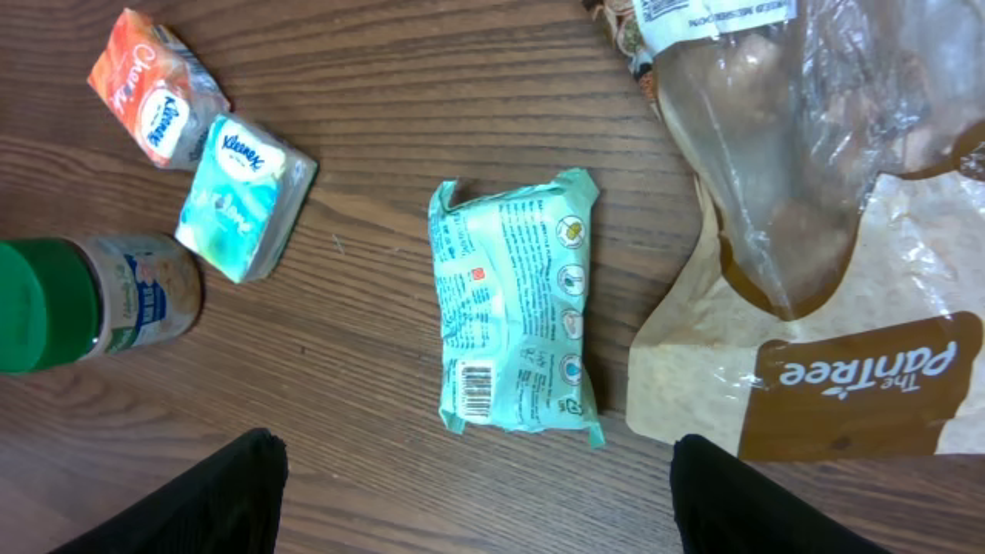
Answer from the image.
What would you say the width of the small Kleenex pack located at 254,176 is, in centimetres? 5.5 centimetres.
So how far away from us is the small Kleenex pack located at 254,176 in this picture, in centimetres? 24.9 centimetres.
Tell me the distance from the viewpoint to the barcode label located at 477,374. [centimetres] 22.7 centimetres.
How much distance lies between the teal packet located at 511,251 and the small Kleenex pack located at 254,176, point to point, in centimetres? 14.0 centimetres.
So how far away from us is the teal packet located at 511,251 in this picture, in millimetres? 204 millimetres.
